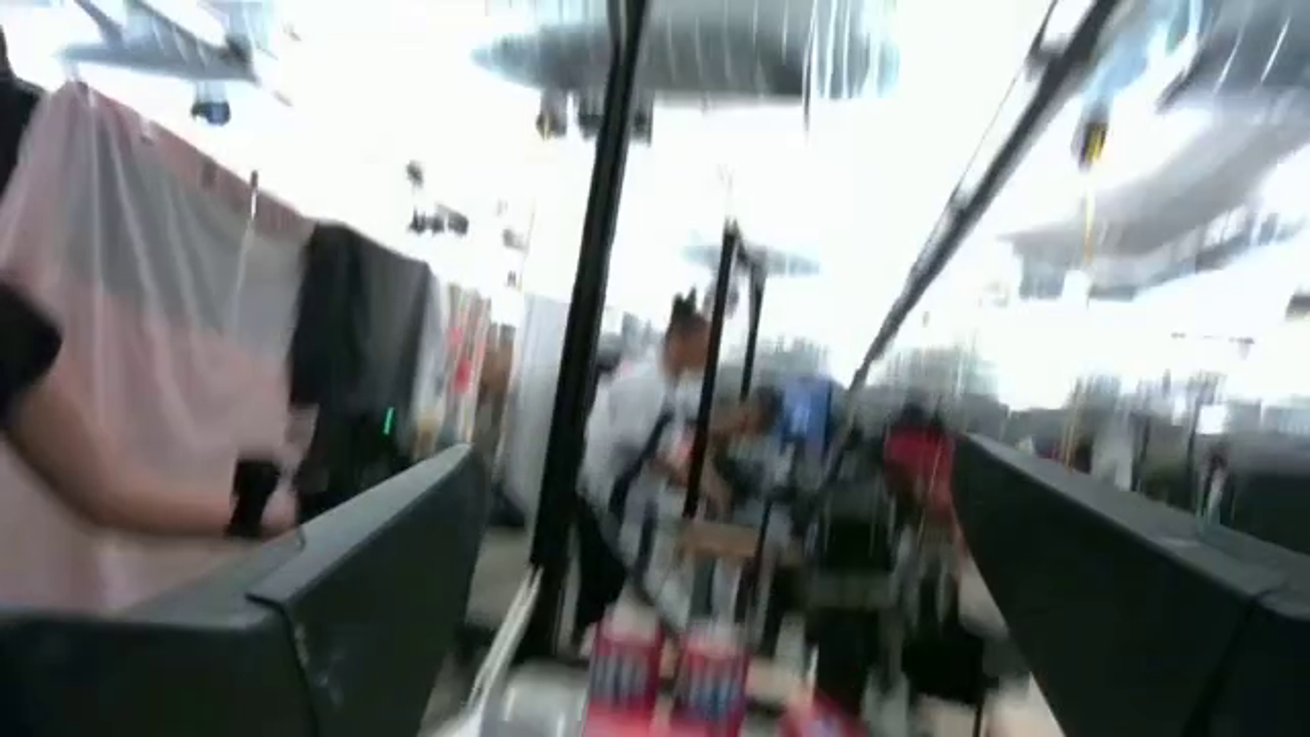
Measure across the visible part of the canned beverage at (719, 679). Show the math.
True size ~ 6.2 cm
Edges: (677, 676), (746, 681)
Apparent size = sqrt((746 - 677)**2 + (681 - 676)**2) = 69 px
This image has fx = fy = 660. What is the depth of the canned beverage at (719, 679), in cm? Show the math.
Depth = focal length * true size / apparent size = 660 * 6.2 / 69 = 59.3 cm
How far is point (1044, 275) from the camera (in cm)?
338.8
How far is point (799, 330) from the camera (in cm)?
369.4
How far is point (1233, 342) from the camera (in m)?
3.31
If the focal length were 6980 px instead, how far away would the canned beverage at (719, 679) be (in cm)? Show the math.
Depth = focal length * true size / apparent size = 6980 * 6.2 / 69 = 627.2 cm
